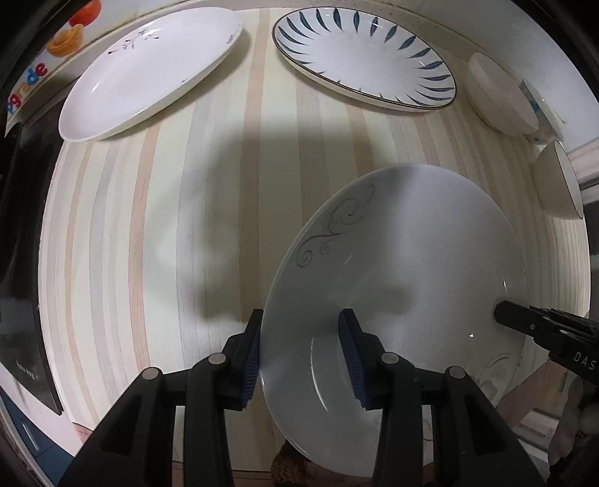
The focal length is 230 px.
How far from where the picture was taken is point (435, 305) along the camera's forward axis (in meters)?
0.13

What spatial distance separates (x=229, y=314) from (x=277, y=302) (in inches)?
1.61

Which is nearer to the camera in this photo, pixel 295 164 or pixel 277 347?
pixel 277 347

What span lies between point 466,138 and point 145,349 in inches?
12.07

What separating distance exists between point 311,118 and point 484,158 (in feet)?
0.56

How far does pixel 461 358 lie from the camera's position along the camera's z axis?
0.12 meters

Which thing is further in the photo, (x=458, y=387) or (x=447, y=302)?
(x=447, y=302)

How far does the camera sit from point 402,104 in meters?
0.14

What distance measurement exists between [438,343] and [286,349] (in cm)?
10.3

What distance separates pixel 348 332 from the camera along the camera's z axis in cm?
9.0

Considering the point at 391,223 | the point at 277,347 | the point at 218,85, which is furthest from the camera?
the point at 218,85

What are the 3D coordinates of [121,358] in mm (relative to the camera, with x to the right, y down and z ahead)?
(-121, 76, 104)

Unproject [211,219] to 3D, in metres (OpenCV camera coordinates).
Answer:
(-0.051, -0.014, 0.125)

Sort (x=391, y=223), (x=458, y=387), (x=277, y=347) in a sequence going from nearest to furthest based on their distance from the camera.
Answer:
1. (x=458, y=387)
2. (x=277, y=347)
3. (x=391, y=223)

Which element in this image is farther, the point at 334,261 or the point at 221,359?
the point at 334,261

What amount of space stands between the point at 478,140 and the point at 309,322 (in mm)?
228

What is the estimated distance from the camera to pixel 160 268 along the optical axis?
0.12 m

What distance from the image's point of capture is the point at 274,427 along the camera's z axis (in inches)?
4.38

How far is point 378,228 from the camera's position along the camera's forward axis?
4.64 inches

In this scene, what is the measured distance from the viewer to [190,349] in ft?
0.36

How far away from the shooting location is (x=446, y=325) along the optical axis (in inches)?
4.86

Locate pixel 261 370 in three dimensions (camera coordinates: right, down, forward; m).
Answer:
(-0.017, 0.054, 0.086)

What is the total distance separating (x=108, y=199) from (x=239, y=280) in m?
0.12
